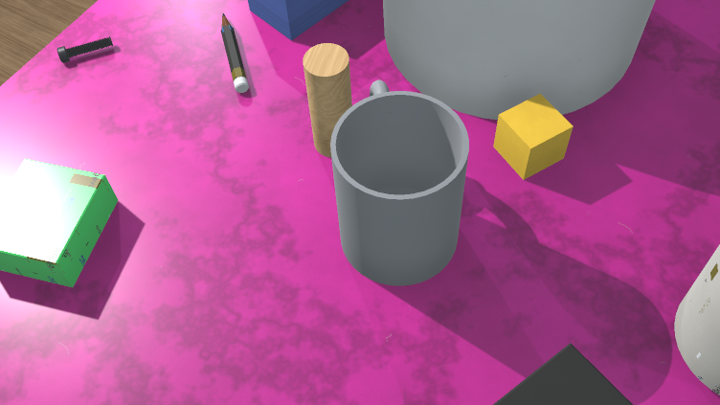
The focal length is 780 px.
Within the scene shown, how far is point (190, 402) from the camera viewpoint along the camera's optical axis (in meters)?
0.455

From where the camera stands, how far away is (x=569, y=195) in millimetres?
528

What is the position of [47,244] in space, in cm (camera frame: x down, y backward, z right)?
(2.6, -48.5, -19.6)

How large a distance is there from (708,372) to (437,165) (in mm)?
195

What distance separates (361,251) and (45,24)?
138.6cm

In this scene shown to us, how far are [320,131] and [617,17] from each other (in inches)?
8.04

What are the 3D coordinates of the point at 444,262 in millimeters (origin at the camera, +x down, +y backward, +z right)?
(38, -495, 54)

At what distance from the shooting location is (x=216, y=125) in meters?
0.575

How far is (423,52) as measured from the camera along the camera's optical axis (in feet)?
1.799

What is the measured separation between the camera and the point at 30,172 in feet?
1.697

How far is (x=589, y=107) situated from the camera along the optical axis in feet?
1.872

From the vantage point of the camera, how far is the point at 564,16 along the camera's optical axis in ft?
1.584

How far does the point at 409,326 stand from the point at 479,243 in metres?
0.075

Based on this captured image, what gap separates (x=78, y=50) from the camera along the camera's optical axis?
61.4 centimetres

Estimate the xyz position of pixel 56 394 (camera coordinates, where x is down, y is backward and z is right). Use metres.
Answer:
(0.115, -0.461, -0.182)

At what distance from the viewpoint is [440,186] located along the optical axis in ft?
1.373
